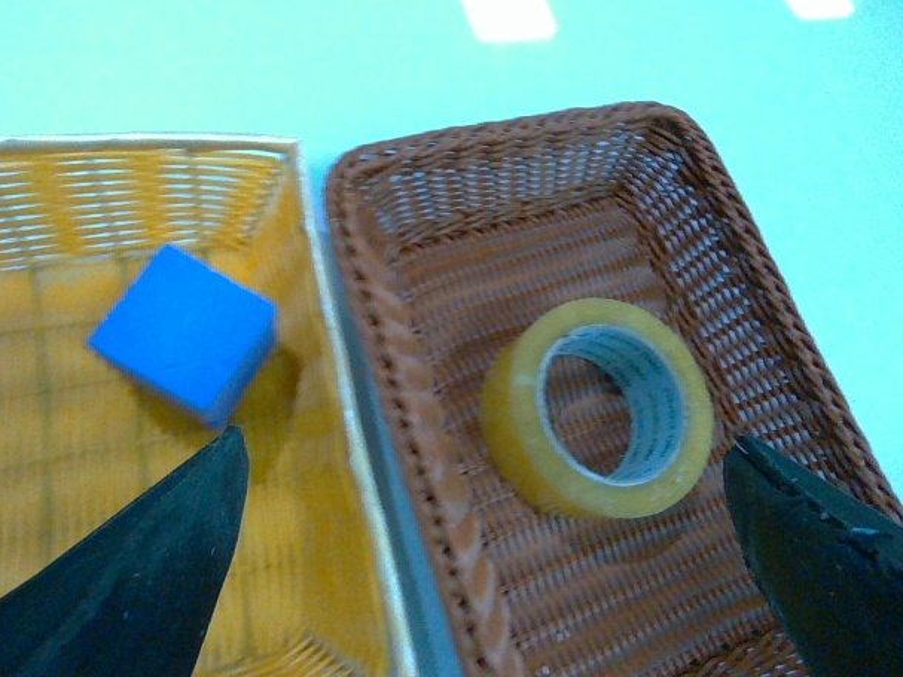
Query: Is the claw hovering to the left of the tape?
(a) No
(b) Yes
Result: (b) Yes
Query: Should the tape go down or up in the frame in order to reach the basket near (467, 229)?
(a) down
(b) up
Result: (b) up
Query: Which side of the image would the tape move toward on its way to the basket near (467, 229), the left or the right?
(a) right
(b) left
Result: (b) left
